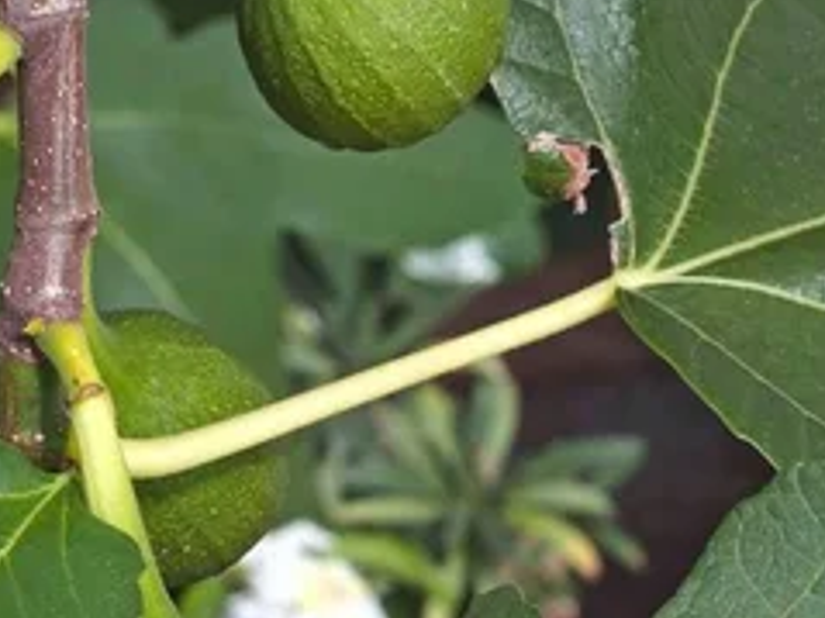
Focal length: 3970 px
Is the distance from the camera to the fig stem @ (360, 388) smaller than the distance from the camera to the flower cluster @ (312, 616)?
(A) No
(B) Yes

B

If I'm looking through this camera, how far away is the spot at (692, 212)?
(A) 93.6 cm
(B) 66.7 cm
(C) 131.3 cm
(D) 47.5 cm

B

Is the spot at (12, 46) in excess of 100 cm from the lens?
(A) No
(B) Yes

A

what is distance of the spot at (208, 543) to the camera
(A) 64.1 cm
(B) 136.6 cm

A

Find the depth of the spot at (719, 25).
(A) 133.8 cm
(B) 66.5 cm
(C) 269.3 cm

B

